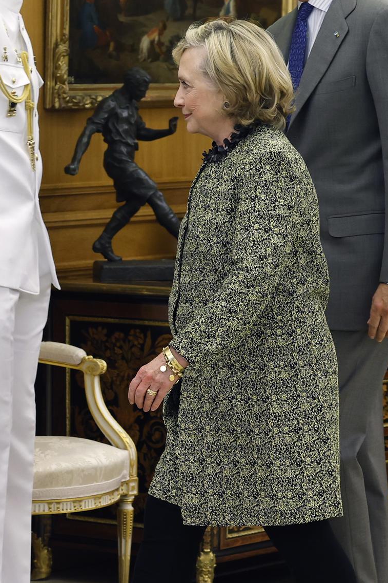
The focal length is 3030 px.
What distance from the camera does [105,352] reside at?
10.4 m

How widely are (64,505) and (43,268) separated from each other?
920 mm

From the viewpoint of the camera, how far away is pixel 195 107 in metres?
6.58

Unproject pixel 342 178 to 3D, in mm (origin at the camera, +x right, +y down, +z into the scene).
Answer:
(364, -276, 7438)

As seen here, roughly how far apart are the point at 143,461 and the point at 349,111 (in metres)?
3.05

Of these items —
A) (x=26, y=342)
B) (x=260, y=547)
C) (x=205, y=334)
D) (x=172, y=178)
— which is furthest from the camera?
(x=172, y=178)

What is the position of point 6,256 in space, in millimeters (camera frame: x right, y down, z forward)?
(-497, -92, 8027)

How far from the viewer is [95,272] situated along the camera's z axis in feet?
34.7

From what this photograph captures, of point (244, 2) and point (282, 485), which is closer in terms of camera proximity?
point (282, 485)

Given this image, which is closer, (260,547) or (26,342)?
(26,342)

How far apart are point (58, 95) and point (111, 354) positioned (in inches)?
43.1

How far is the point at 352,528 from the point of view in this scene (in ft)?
24.7

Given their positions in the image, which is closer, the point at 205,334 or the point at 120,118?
the point at 205,334

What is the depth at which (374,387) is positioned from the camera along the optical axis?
24.9 ft

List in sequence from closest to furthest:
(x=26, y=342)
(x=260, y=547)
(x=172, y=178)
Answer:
(x=26, y=342)
(x=260, y=547)
(x=172, y=178)

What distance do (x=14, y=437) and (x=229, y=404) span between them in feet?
6.65

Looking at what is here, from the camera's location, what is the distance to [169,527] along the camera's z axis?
261 inches

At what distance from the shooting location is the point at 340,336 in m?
7.48

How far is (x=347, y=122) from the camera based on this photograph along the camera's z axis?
24.4ft

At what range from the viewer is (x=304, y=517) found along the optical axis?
6.45m

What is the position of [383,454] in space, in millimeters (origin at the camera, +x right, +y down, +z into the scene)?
(495, 426, 7930)

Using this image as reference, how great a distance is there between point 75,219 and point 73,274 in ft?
0.85

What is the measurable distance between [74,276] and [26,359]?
2.53 m
